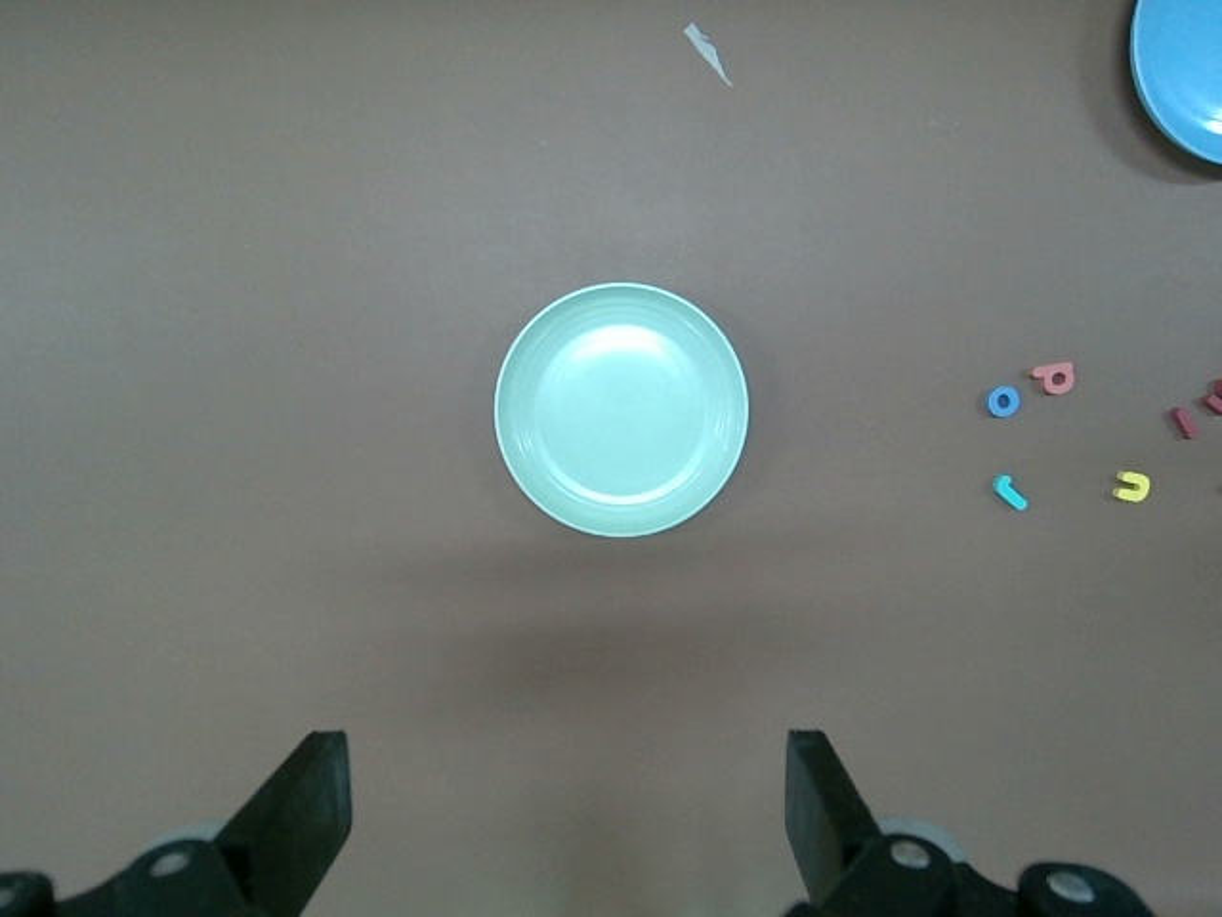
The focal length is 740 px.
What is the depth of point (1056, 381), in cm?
59.6
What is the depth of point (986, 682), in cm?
63.2
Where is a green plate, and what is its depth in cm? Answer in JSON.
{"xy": [621, 411], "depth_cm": 59.7}
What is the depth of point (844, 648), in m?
0.627
